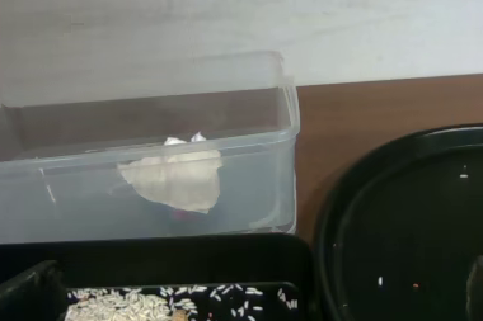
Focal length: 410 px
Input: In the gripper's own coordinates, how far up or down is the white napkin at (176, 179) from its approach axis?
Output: 3.6 inches down
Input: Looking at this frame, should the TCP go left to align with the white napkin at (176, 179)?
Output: Yes
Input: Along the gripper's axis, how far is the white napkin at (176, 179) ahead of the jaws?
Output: 7.4 inches
